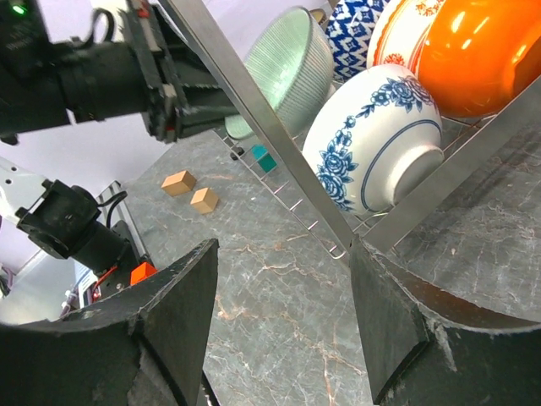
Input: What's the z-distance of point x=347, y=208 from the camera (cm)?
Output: 26.1 cm
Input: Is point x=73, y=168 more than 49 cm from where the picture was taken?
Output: Yes
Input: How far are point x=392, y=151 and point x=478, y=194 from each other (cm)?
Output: 12.7 cm
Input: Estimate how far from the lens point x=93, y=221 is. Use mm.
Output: 535 mm
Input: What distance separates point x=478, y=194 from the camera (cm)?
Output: 30.1 cm
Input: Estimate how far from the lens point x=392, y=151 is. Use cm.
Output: 22.7 cm
